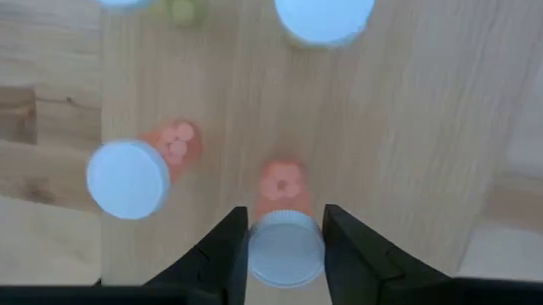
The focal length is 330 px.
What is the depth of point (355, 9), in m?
0.084
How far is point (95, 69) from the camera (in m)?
0.208
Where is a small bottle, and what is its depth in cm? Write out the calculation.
Location: (287, 238)
Edge pixels: (255, 224), (317, 224)
Span in pixels = 317 - 255 = 62 px
Real span ~ 1.8 cm
Distance = focal length * real span / span in pixels = 330 * 1.8 / 62 = 9.6 cm
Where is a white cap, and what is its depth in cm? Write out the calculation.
Location: (128, 174)
Edge pixels: (86, 179), (168, 179)
Span in pixels = 168 - 86 = 82 px
Real span ~ 2.8 cm
Distance = focal length * real span / span in pixels = 330 * 2.8 / 82 = 11.3 cm
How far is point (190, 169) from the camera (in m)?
0.169
